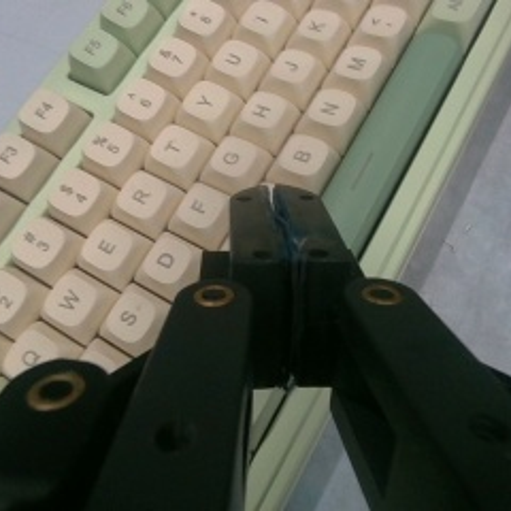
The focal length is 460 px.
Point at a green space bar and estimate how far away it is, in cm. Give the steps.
Pixel: (358, 194)
Endpoints: (373, 108), (423, 135)
Size in the image = sqrt((423 - 373)**2 + (135 - 108)**2) = 57 px
Physical size ~ 1.8 cm
Depth = focal length * physical size / size in the image = 460 * 1.8 / 57 = 14.5 cm
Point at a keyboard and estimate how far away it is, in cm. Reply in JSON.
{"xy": [207, 99], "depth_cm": 15.1}
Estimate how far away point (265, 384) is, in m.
0.09
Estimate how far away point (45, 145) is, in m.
0.15
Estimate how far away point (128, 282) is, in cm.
13.8
